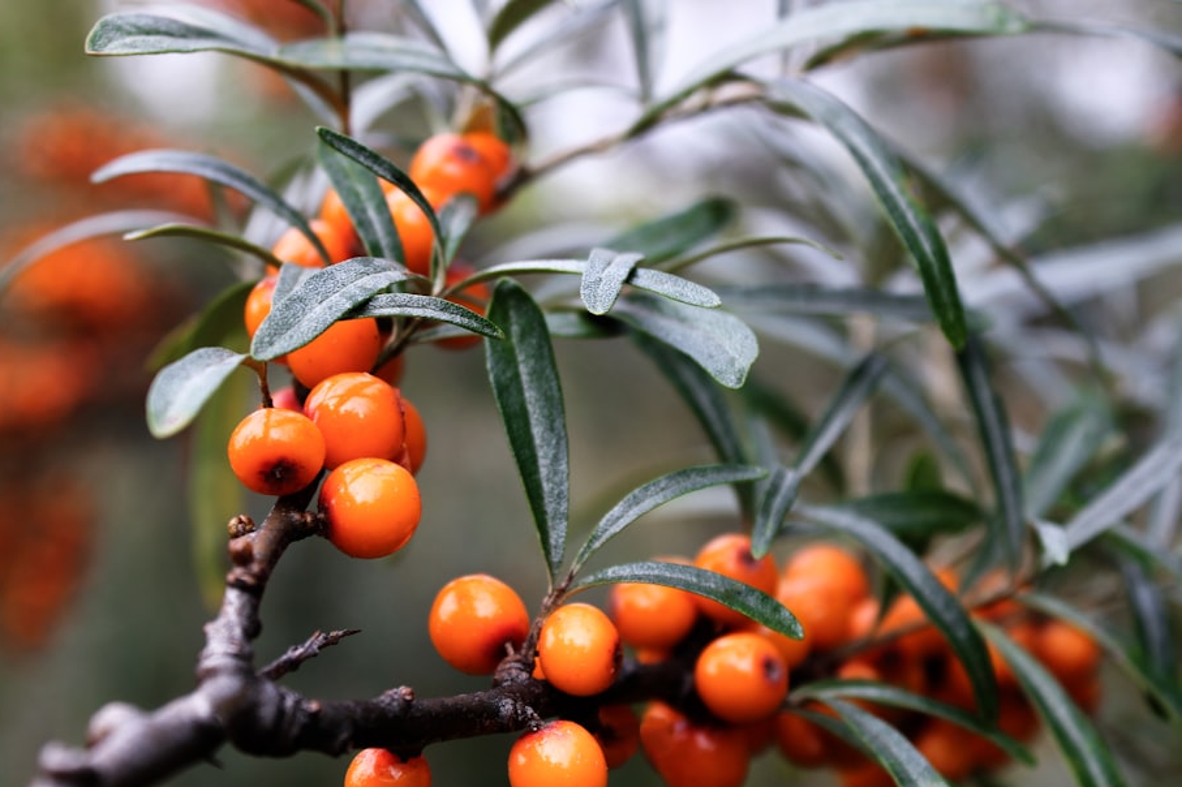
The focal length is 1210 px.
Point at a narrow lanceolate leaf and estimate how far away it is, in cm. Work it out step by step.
Position in the image: (532, 409)
Endpoints: (508, 282), (555, 571)
Apparent span = sqrt((555 - 508)^2 + (571 - 282)^2) = 293 px
True span: about 2.1 cm
Depth = focal length * true span / apparent span = 1210 * 2.1 / 293 = 8.7 cm
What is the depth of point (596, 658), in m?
0.078
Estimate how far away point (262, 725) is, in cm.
6.6
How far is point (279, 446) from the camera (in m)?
0.074
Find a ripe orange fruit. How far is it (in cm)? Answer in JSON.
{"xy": [695, 756], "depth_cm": 9.3}
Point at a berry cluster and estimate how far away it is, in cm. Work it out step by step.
Position in the image: (726, 679)
Endpoints: (351, 768), (1096, 653)
Apparent span = sqrt((1096 - 351)^2 + (768 - 653)^2) = 754 px
True span: about 6.0 cm
Depth = focal length * true span / apparent span = 1210 * 6.0 / 754 = 9.6 cm
